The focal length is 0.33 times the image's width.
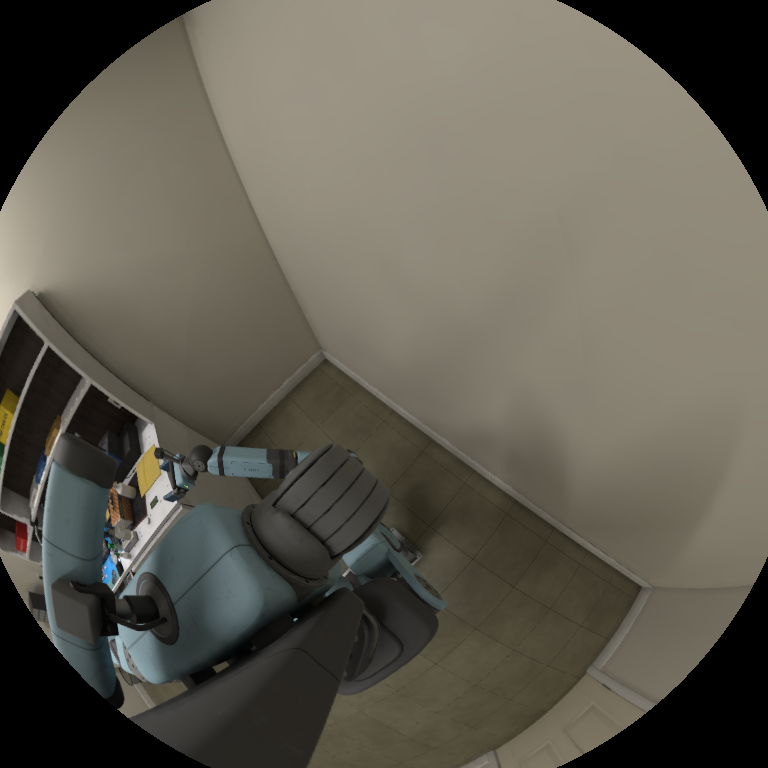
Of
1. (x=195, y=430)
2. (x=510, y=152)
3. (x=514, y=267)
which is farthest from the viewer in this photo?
(x=195, y=430)

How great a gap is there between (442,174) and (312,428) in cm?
150.6

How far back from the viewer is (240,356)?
1.292 m

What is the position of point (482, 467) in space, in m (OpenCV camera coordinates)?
(0.506, 0.429, 1.190)

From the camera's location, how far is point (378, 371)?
1.291 meters

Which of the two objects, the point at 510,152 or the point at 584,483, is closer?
the point at 510,152

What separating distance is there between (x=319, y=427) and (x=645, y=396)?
1.577 meters

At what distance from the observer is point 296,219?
0.737 m

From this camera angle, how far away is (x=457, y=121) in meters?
0.223

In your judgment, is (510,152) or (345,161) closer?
(510,152)

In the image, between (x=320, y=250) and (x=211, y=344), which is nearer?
(x=320, y=250)

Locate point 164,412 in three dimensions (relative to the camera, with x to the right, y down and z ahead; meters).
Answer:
(-1.189, 0.154, 1.007)

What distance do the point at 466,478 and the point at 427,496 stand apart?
0.233 meters

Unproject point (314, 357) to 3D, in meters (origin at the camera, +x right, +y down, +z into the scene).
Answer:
(-0.496, -0.189, 1.760)

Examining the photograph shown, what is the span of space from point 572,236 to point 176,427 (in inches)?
65.46

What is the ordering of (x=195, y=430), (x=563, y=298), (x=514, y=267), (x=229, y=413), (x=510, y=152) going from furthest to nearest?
(x=229, y=413) → (x=195, y=430) → (x=514, y=267) → (x=563, y=298) → (x=510, y=152)

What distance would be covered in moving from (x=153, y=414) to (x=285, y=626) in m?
1.247

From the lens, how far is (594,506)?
0.645m

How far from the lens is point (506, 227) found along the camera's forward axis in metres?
0.331

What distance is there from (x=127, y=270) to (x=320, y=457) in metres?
1.158

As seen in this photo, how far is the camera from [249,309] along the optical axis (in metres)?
1.185

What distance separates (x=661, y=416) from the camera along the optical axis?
0.929 ft

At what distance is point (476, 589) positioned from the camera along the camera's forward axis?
933 mm
